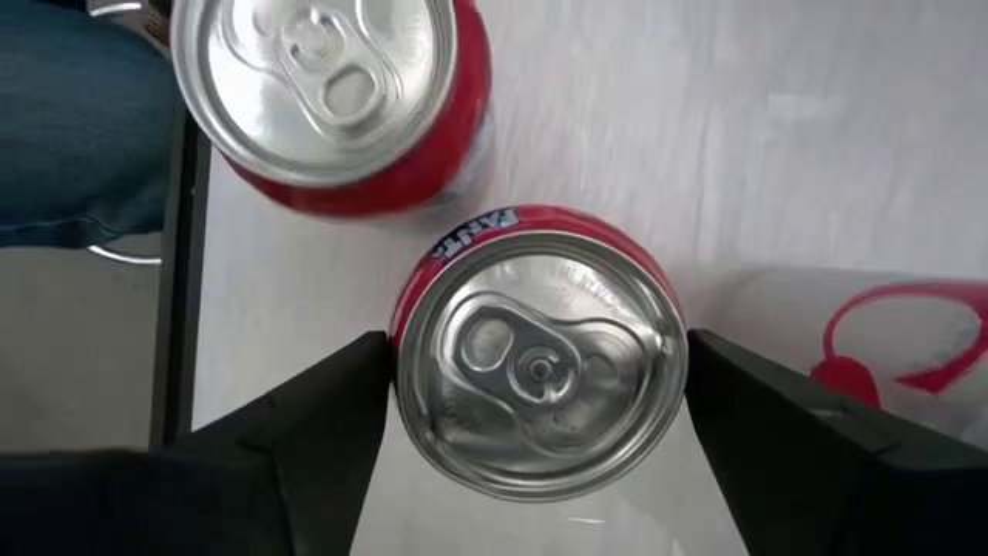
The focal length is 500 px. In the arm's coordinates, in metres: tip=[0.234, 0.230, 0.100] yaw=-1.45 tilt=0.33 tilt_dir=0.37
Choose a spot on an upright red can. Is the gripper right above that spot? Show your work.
Upright red can: pixel (531, 355)
Going straight down, the gripper lands at: (538, 364)
Gap right in the picture ≈ -0.002 m
Gap up in the picture ≈ 0.004 m
Picture right, in the arm's axes = (cos(yaw), sin(yaw)) = (cos(-1.45), sin(-1.45)) = (0.121, -0.993)
Picture up, in the arm's axes = (-sin(yaw), cos(yaw)) = (0.993, 0.121)
Move = gap right × picture right + gap up × picture up = -0.002 × (0.121, -0.993) + 0.004 × (0.993, 0.121) = (0.004, 0.002) m
Target = tip + move = (0.234, 0.230) + (0.004, 0.002) = (0.238, 0.232) m
Distance to move = √(0.004² + 0.002²) = 0.004 m
Lined up (within 0.02 m)? 0.004 < 0.02, so yes
